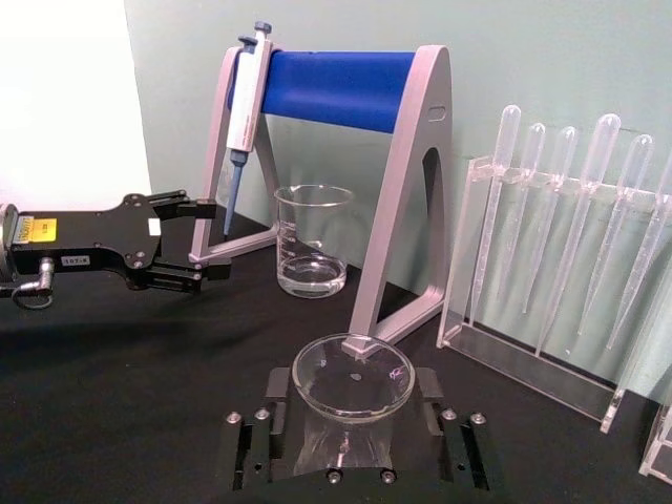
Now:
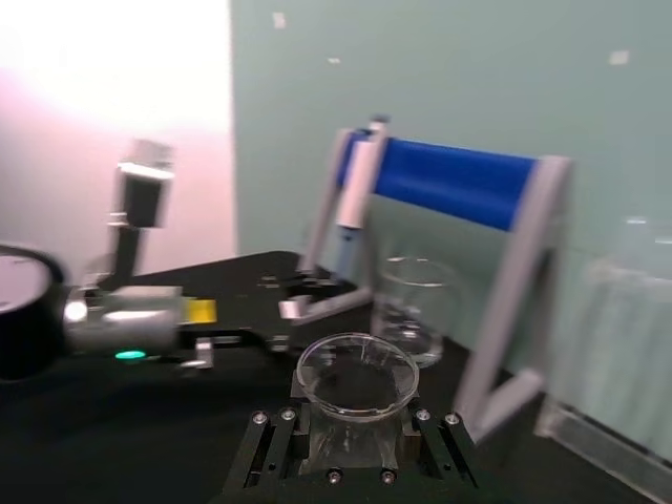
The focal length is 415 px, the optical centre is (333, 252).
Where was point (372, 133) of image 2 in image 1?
[254, 44]
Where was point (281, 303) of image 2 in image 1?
[148, 222]
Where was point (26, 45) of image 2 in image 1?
out of view
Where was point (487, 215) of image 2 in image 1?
[371, 119]
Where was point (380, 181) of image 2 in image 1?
[267, 96]
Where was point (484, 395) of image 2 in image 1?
[376, 307]
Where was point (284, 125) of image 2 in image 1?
[182, 58]
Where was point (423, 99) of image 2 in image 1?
[316, 11]
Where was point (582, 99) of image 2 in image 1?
out of view
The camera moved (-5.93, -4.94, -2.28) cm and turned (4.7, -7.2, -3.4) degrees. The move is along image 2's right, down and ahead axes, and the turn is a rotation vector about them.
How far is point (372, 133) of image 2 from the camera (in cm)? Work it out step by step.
Same point in image 1: (254, 44)
Lens distortion: small
With the camera's turn undone = (254, 44) rotated by (-4.7, 7.2, 3.4) degrees = (320, 85)
Parallax in x = 320 − 372 = -52 px
Pixels from centre = 320 − 333 = -13 px
Depth = (focal length × move right − pixels from centre × move ahead) ÷ parallax = (415 × (-5.93) − (-13) × (-2.28)) ÷ (-52) = (-2460.95 − 29.64) ÷ (-52) = -2490.59 ÷ (-52) = 47.9 cm
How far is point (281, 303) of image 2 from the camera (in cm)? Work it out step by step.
Same point in image 1: (148, 222)
Lens distortion: small
With the camera's turn undone = (148, 222) rotated by (-4.7, 7.2, 3.4) degrees = (209, 248)
Parallax in x = 209 − 281 = -72 px
Pixels from centre = 209 − 333 = -124 px
Depth = (focal length × move right − pixels from centre × move ahead) ÷ parallax = (415 × (-5.93) − (-124) × (-2.28)) ÷ (-72) = (-2460.95 − 282.72) ÷ (-72) = -2743.67 ÷ (-72) = 38.1 cm
